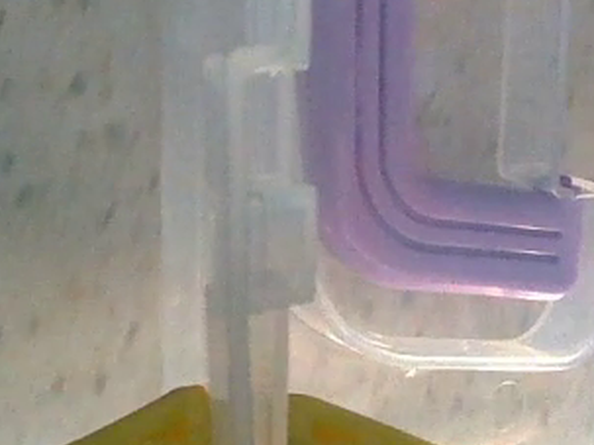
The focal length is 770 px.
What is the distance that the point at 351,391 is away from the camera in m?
0.147

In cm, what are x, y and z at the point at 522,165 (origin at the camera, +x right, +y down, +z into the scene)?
(4.4, -1.1, 15.2)

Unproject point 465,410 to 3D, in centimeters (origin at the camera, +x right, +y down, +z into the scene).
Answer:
(3.4, 3.8, 16.0)

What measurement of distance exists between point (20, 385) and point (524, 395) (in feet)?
0.334

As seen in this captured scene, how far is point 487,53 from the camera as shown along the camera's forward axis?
144 mm

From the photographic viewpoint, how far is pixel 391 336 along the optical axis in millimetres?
149

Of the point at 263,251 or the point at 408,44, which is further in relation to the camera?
the point at 408,44

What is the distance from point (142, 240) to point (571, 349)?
0.311 feet

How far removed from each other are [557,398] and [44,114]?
0.122 metres

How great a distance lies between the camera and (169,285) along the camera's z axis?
12.8 cm

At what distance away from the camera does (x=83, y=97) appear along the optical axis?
0.379 ft

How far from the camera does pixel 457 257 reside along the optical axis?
5.73 inches

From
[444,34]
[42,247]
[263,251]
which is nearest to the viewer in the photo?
[263,251]

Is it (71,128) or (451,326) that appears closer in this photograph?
(71,128)

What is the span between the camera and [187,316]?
0.130 meters

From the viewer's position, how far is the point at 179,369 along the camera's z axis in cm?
13.2

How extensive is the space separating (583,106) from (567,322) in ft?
0.146

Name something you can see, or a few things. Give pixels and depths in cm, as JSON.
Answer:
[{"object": "purple handle", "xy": [396, 42], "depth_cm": 13.1}]
